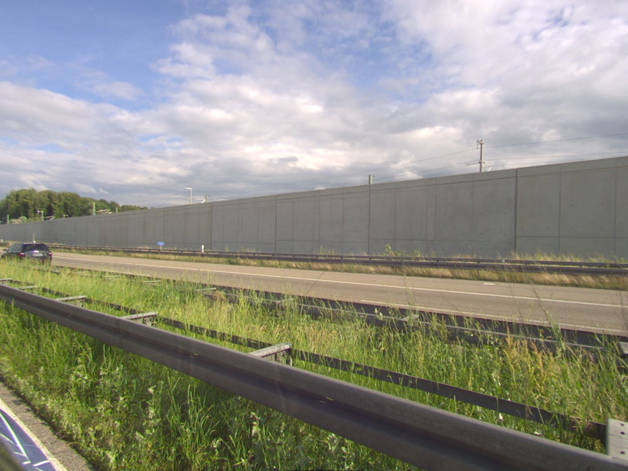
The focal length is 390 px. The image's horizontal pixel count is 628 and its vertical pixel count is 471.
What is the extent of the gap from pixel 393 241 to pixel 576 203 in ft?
36.3

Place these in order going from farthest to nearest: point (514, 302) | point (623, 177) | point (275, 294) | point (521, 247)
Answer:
point (521, 247) > point (623, 177) > point (275, 294) > point (514, 302)

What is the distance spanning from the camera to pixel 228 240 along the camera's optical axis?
40.0m

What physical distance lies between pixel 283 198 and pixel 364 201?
343 inches

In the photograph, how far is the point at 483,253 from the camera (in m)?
23.3

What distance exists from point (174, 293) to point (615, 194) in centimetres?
2178

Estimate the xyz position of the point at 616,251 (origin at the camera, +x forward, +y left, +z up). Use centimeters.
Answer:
(1918, -1498, -78)

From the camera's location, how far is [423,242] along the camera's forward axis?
26.0 metres

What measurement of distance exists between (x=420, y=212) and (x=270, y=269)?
10608mm

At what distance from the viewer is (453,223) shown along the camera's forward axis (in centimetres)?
2458

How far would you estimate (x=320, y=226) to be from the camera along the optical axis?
105ft

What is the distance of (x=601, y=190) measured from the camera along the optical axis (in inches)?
773

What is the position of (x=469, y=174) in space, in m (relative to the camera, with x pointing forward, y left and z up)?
(23.98, -9.61, 3.63)

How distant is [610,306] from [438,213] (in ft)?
51.9

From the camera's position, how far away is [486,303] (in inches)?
405

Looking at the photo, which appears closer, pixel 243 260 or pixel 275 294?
pixel 275 294

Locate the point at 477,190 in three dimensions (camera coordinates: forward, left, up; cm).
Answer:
(2365, -998, 268)

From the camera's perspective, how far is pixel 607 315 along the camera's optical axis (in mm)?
8523

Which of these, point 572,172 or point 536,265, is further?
point 572,172

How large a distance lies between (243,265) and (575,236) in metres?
20.6

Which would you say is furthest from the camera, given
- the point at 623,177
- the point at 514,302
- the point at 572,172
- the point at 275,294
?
the point at 572,172

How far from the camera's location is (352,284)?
15.3 m
